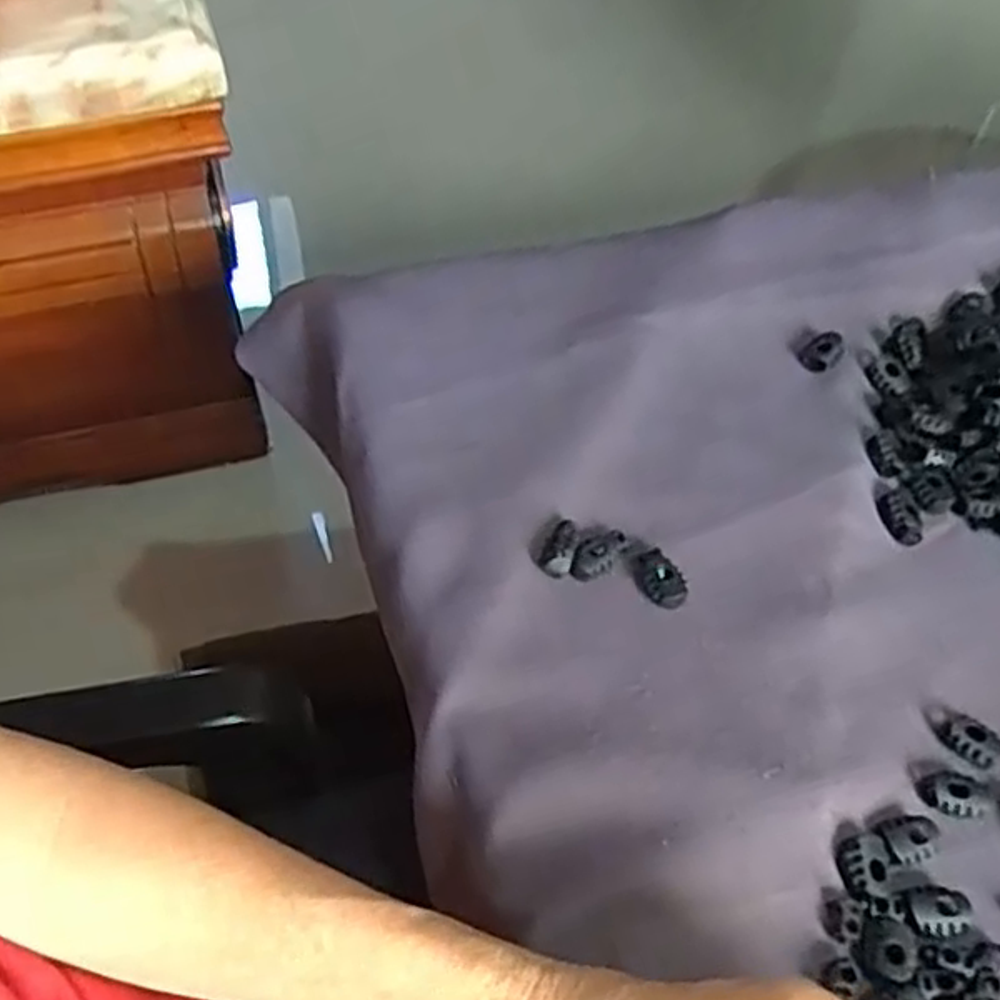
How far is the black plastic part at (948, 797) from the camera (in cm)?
38.0
